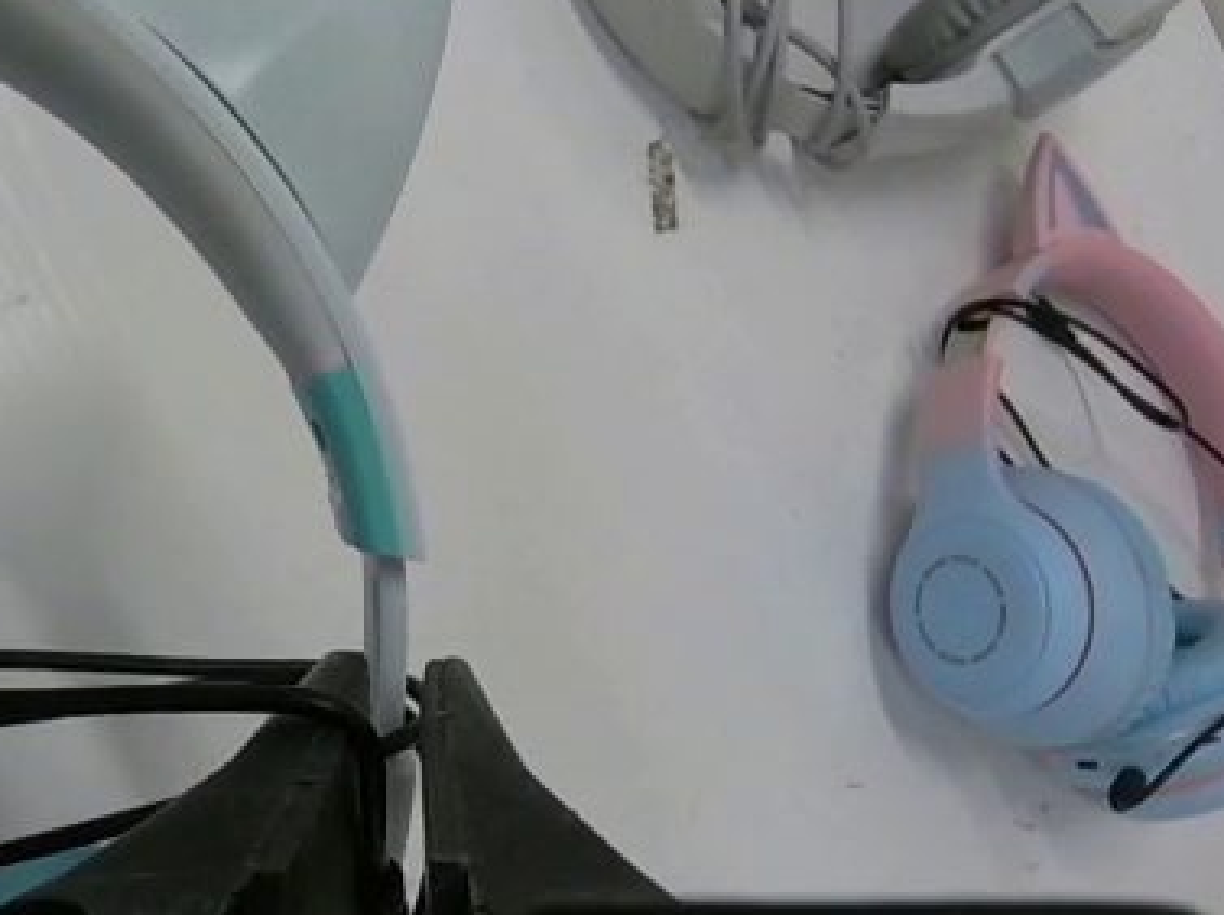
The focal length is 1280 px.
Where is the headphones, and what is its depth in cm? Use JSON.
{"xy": [1040, 618], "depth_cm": 36.7}
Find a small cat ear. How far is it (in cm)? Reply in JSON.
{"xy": [1060, 202], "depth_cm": 45.1}
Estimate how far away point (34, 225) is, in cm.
32.1
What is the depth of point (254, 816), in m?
0.10
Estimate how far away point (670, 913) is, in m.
0.04
